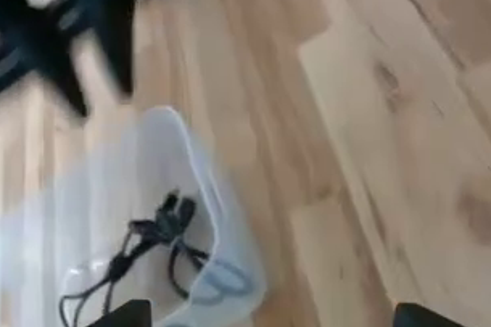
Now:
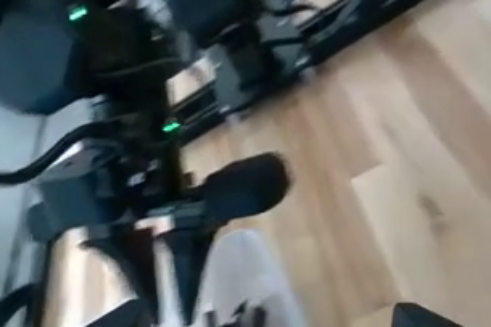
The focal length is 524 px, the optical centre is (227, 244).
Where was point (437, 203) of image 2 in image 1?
[393, 73]
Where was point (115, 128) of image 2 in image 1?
moved
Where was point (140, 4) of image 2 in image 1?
out of view
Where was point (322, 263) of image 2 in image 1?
[261, 146]
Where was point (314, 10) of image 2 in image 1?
out of view
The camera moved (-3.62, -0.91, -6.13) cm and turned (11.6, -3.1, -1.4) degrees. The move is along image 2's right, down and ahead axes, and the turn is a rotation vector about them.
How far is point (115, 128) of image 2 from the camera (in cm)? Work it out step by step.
Same point in image 1: it moved, so can't triangulate
Estimated depth ≈ 32.1 cm
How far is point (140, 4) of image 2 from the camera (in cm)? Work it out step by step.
Same point in image 1: out of view, so can't triangulate
Estimated depth ≈ 33.2 cm
